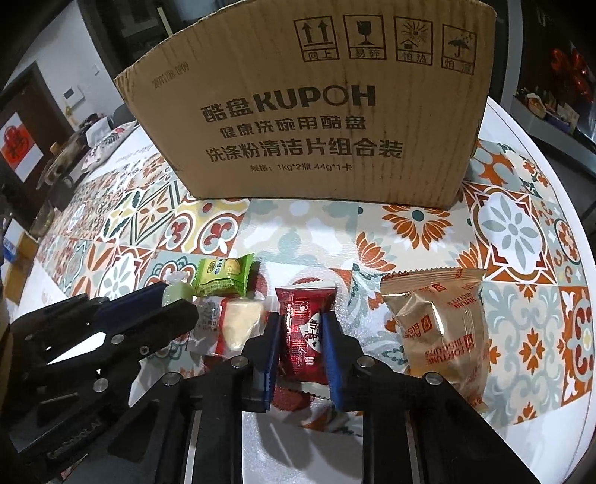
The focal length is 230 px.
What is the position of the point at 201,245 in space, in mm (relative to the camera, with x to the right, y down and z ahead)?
(-83, -9, 178)

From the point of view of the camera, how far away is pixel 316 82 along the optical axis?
0.09 meters

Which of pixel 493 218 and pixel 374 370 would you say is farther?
pixel 493 218

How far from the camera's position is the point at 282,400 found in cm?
11.0

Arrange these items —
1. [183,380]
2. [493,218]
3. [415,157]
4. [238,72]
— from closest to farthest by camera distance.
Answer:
[183,380]
[238,72]
[415,157]
[493,218]

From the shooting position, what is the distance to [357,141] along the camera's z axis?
0.381ft

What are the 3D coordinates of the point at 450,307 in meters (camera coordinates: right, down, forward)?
(0.064, 0.022, 0.082)

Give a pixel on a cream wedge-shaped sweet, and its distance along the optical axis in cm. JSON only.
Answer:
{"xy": [240, 324], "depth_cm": 12.6}

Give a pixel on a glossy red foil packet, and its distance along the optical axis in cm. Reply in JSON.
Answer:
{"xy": [306, 335], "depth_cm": 10.7}

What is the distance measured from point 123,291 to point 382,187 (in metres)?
0.25

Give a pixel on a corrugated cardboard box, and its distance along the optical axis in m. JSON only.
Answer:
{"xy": [317, 112], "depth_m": 0.104}

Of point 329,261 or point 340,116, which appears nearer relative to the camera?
point 340,116

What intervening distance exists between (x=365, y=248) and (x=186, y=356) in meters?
0.14

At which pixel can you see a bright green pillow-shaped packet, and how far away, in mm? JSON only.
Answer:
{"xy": [224, 279], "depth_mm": 141}

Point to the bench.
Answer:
(522, 231)

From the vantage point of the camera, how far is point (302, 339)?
10.6cm

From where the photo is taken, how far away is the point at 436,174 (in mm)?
120

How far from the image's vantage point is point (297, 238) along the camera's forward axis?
16.1cm

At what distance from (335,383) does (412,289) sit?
5.4 centimetres

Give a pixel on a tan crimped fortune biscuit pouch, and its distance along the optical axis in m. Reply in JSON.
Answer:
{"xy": [440, 328], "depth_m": 0.079}

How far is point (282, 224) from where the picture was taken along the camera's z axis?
0.559ft

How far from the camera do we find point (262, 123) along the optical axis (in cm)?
11.8

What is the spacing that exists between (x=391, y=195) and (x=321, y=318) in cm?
9.9
